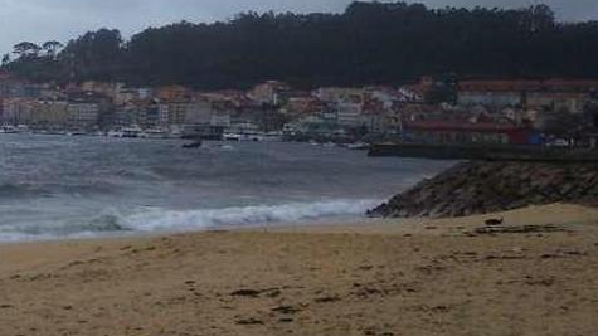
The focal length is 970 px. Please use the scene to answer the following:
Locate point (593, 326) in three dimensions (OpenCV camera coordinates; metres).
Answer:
(2.60, 1.40, 8.59)

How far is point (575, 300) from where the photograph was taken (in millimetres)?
10025

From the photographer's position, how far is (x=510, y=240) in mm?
17260

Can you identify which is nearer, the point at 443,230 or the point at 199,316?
the point at 199,316

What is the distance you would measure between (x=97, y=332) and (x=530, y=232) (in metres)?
12.5

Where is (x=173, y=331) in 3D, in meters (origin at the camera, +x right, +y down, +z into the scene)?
(-1.10, 1.43, 8.46)

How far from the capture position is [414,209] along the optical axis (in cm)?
3250

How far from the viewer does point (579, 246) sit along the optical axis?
16.2m

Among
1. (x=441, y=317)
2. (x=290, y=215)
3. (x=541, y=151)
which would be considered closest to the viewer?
(x=441, y=317)

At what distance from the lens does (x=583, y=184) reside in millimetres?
30559

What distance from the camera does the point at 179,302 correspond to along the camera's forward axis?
399 inches

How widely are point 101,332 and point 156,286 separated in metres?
3.02

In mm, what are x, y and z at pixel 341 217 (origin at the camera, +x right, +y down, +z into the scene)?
(1365, 1569, 31067)

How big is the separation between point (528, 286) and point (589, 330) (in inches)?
102

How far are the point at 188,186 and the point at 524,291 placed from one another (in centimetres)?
3550

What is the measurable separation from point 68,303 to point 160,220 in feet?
53.1

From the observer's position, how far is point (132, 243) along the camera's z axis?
1828 centimetres

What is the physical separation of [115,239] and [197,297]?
10093mm

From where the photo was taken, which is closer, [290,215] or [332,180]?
[290,215]

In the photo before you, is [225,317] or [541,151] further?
[541,151]

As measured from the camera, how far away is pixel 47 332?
336 inches

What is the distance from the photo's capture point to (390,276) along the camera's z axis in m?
12.1

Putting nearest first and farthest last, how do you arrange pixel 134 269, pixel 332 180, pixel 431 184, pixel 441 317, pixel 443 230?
pixel 441 317 → pixel 134 269 → pixel 443 230 → pixel 431 184 → pixel 332 180
